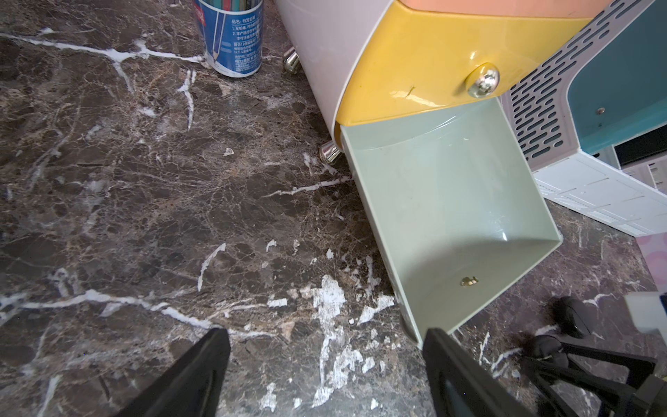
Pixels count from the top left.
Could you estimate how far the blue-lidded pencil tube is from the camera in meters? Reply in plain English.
Seen from the camera, the blue-lidded pencil tube lies at a depth of 0.221 m.
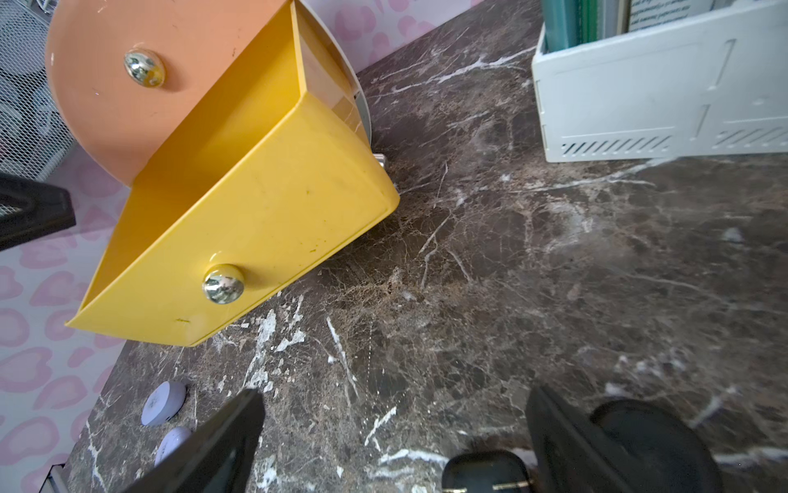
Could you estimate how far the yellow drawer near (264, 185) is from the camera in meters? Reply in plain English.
Seen from the camera, the yellow drawer lies at a depth of 0.135 m.
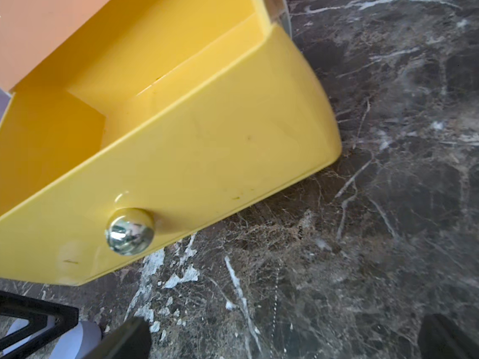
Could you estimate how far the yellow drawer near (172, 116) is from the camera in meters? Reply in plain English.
Seen from the camera, the yellow drawer lies at a depth of 0.105 m.
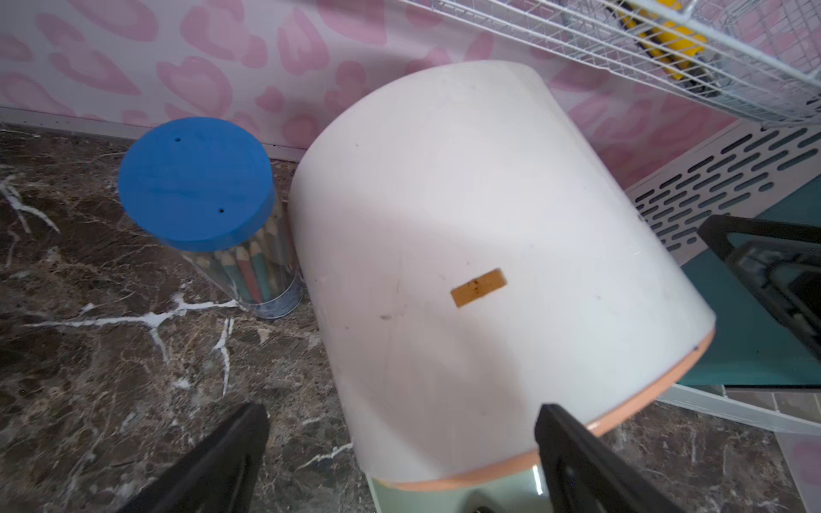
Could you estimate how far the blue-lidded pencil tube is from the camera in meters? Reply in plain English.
Seen from the camera, the blue-lidded pencil tube lies at a depth of 0.146 m.
